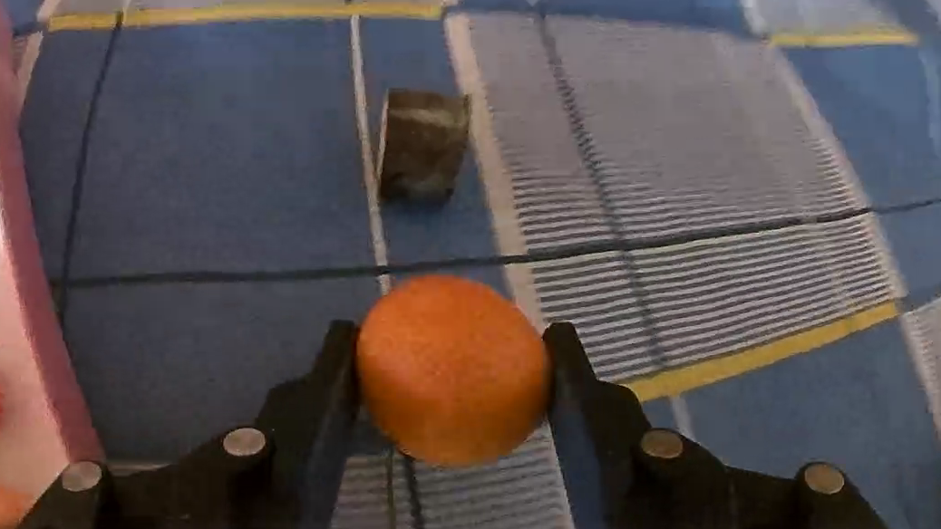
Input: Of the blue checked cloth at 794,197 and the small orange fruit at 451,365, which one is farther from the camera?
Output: The blue checked cloth.
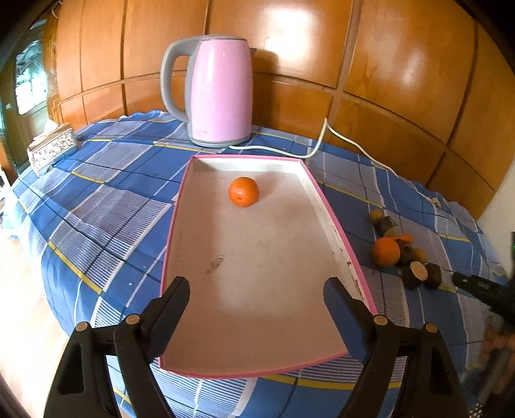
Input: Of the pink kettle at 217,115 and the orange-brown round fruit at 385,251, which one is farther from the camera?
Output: The pink kettle.
